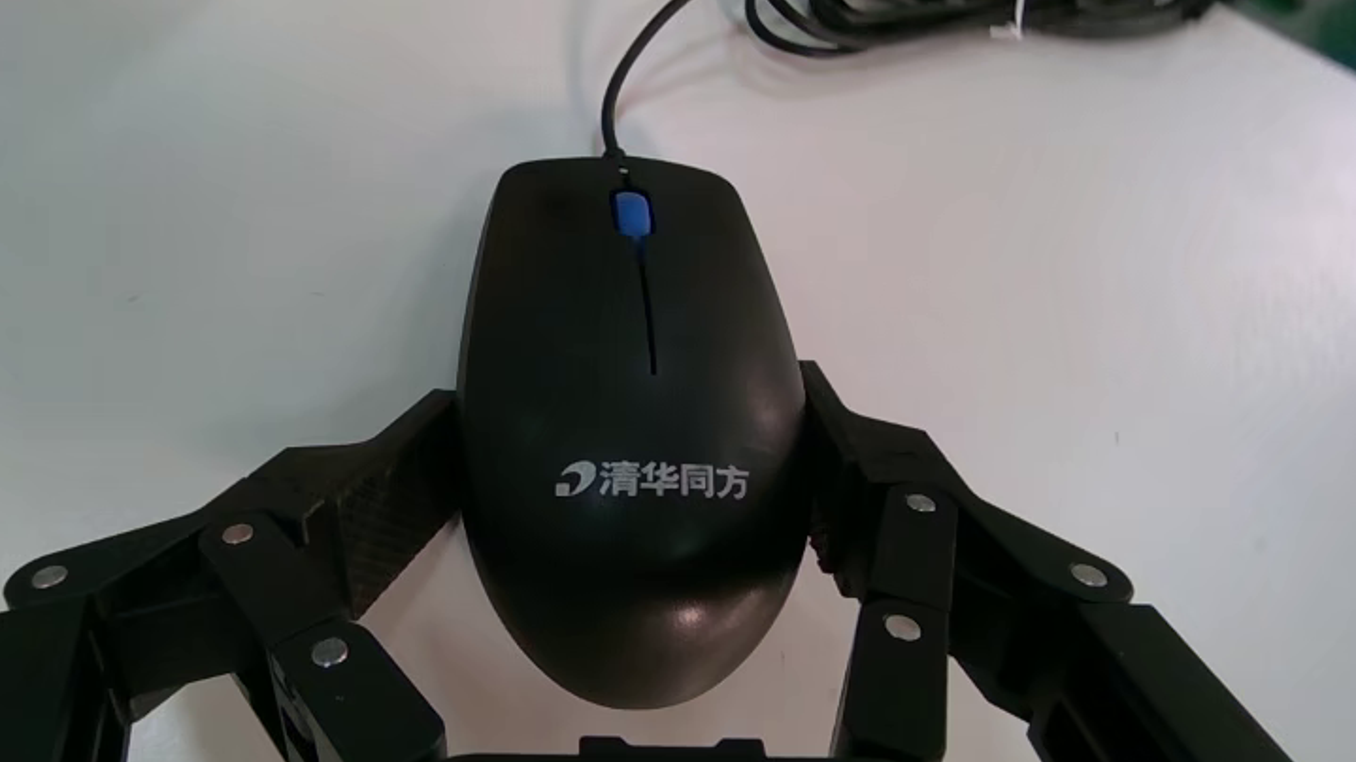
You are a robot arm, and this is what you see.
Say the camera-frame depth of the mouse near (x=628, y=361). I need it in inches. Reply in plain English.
From where the picture was taken, the mouse near (x=628, y=361) is about 5.0 in away.
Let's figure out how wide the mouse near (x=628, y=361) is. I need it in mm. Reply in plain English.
The span of the mouse near (x=628, y=361) from edge to edge is 52 mm.
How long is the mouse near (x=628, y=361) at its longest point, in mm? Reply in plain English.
The span of the mouse near (x=628, y=361) along its longest direction is 97 mm.
